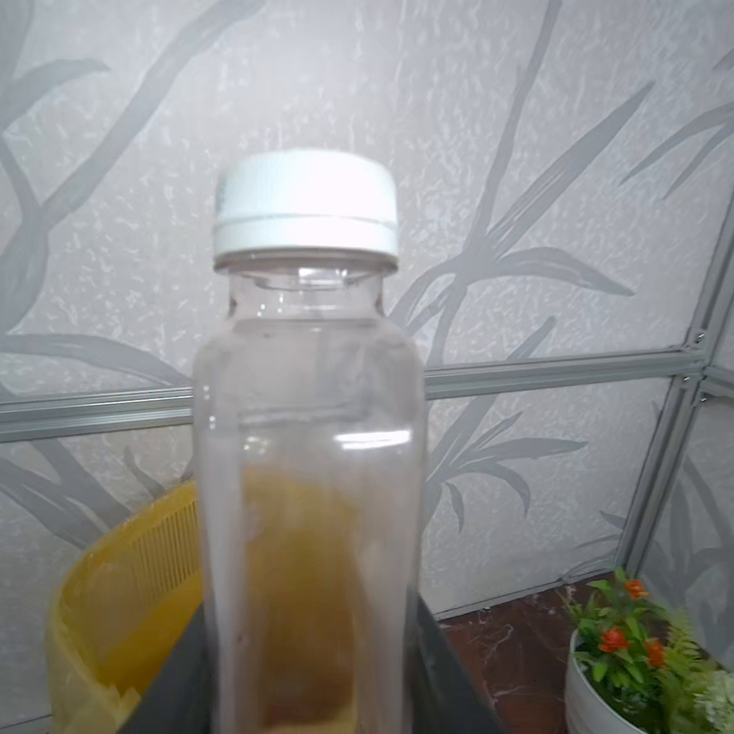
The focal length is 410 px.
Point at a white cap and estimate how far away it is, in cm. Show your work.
Pixel: (297, 200)
Edges: (215, 205), (395, 205)
Apparent size = 395 − 215 = 180 px
Actual size ≈ 3.2 cm
Distance from the camera = focal length × actual size / apparent size = 410 × 3.2 / 180 = 7.3 cm
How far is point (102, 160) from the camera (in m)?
0.36
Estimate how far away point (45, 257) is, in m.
0.37
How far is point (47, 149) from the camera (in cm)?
35.0
